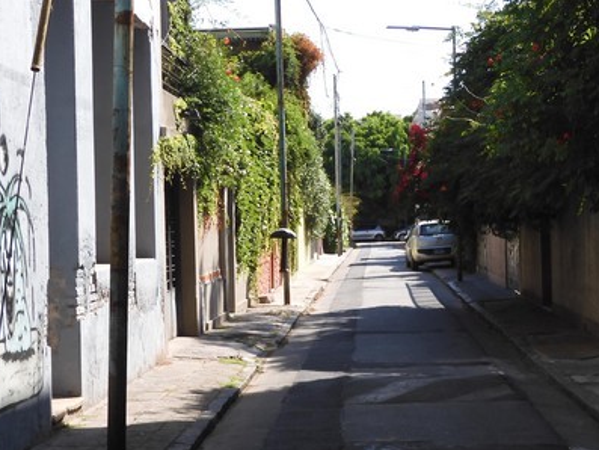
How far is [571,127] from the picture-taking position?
15569 millimetres

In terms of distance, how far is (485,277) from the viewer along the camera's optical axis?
3758cm

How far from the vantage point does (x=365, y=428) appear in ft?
36.3

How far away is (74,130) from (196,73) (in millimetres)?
7597

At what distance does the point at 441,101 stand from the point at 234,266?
18.9 ft

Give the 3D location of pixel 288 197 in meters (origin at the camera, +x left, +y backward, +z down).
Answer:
(0.28, -32.45, -0.76)

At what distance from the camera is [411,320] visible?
23.7 m

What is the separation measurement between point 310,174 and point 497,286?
7672 mm

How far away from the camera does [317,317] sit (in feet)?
84.5

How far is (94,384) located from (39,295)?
2133 millimetres

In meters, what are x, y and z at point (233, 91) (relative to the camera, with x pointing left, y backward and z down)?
(1.10, -19.86, -2.21)

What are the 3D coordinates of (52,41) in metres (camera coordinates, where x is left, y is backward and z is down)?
(2.41, -11.80, -1.79)

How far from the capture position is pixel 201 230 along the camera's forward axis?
2136cm

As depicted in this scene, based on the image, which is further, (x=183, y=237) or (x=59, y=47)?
(x=183, y=237)

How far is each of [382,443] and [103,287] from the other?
13.5 ft

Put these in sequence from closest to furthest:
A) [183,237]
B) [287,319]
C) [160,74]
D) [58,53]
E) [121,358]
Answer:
[121,358], [58,53], [160,74], [183,237], [287,319]

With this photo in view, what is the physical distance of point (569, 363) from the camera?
15143mm

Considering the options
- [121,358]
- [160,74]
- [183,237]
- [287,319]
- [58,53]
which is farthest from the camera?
[287,319]

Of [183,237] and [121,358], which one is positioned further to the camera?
[183,237]

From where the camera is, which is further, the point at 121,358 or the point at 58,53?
the point at 58,53

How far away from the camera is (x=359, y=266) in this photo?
5104cm

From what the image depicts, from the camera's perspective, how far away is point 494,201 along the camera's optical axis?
73.3 feet

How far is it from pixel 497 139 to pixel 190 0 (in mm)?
5354
